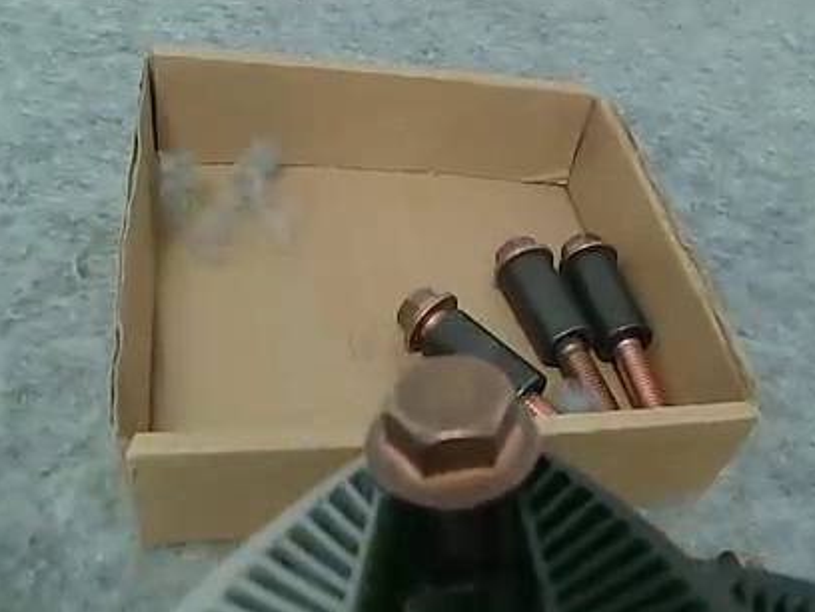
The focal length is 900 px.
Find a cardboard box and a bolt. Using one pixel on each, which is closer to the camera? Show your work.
Cardboard box: at (260, 359), depth: about 28.0 cm
Bolt: at (450, 445), depth: about 11.1 cm
Comparison: 11.1 < 28.0
Closer to the camera: bolt
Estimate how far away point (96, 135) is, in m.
0.333
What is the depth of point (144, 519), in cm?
22.1
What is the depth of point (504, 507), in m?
0.115
